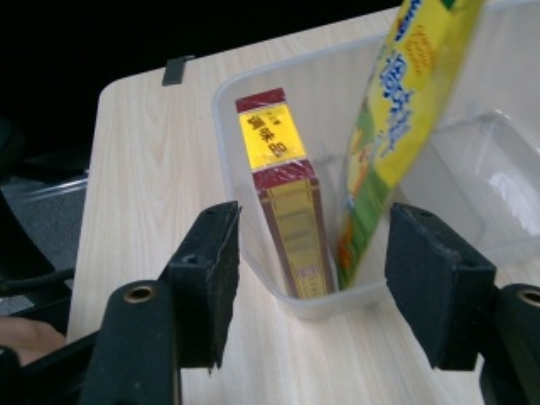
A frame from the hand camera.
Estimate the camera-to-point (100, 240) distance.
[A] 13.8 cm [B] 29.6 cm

[B] 29.6 cm

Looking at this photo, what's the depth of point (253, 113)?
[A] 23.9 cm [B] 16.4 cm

[B] 16.4 cm

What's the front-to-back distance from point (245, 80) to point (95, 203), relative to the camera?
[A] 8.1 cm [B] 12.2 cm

[A] 8.1 cm

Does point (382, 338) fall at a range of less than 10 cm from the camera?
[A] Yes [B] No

[B] No

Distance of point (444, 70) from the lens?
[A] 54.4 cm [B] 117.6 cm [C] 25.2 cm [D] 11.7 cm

[D] 11.7 cm

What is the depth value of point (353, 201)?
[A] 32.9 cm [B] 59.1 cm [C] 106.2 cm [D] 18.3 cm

[D] 18.3 cm

